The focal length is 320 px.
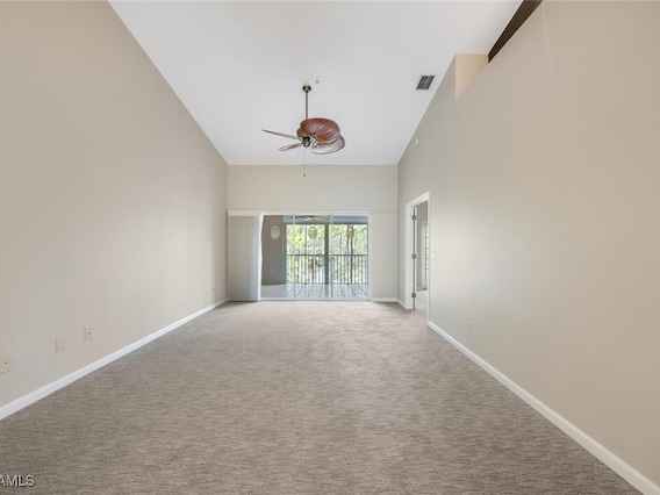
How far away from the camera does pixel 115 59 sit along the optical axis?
337 cm

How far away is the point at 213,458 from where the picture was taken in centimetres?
173

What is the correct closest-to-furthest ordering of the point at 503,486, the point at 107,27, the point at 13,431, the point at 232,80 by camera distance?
the point at 503,486
the point at 13,431
the point at 107,27
the point at 232,80

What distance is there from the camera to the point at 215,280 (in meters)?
6.51

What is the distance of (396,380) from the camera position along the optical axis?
2780 mm

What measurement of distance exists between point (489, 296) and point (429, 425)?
149 centimetres

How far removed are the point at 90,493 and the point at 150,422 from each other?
0.62 metres

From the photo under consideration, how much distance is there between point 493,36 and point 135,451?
4900 millimetres

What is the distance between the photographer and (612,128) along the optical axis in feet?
5.63

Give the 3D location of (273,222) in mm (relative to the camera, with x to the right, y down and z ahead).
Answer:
(-1450, -641, 8226)

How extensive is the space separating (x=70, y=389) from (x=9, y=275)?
1.04 meters

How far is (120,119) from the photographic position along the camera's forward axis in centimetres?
344

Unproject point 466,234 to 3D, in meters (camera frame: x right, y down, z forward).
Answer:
(1.52, -0.15, 3.60)

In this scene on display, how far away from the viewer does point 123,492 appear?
147cm

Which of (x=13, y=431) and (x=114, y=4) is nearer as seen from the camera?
(x=13, y=431)

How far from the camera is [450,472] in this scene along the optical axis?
1638mm

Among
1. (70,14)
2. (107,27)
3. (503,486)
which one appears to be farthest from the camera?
(107,27)

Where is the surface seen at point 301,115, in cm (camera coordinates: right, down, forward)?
(-47, -216, 526)

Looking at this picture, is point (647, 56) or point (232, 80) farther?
point (232, 80)

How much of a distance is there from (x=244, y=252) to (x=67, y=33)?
15.9 feet

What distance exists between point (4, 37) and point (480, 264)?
13.8 feet

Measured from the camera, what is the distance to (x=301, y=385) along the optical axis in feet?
8.78

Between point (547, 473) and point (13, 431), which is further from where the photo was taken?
point (13, 431)
